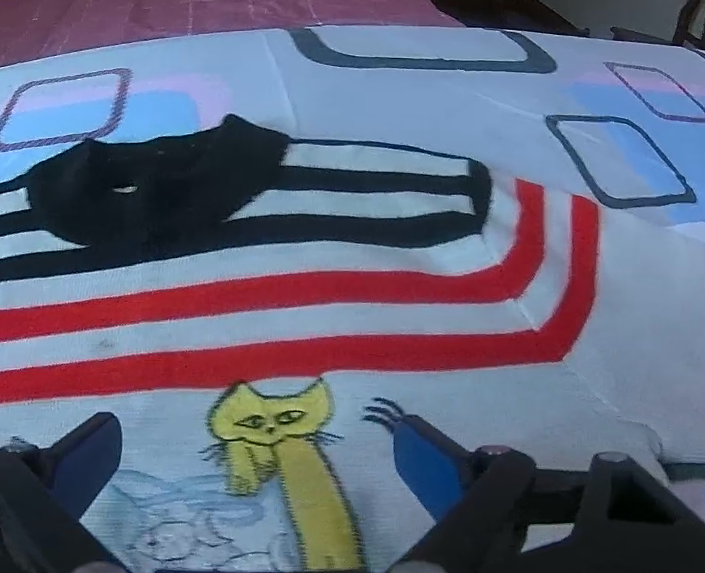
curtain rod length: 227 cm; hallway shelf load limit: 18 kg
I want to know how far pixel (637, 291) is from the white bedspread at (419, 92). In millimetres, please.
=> 218 millimetres
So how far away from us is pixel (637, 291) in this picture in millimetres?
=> 277 millimetres
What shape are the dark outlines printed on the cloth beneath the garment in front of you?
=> They are four-sided shapes with rounded corners.
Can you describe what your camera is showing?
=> A white knitted garment with black and red stripes and a yellow cat design lies on a patterned cloth, with my gripper's fingers in the foreground.
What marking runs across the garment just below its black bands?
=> Two red stripes
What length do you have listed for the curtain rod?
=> The curtain rod is listed as 227 cm long.
